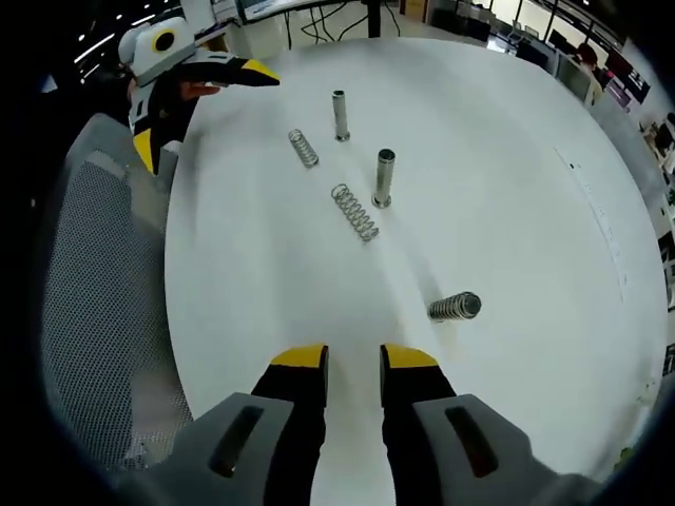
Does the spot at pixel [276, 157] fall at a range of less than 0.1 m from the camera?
no
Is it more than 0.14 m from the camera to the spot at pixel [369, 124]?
yes
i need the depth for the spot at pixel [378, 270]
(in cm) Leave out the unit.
16.7
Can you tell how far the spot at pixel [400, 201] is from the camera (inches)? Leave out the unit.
7.4
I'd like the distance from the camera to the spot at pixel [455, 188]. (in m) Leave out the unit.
0.191
